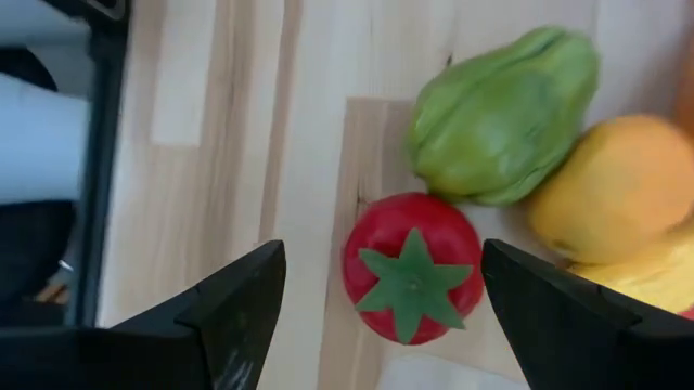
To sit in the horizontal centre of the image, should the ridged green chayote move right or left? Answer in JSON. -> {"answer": "left"}
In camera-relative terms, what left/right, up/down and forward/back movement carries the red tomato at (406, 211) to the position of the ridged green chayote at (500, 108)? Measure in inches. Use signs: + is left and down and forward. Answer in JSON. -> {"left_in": -1.5, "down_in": -1.6, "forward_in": -0.1}
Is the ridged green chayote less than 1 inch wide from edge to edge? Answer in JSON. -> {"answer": false}
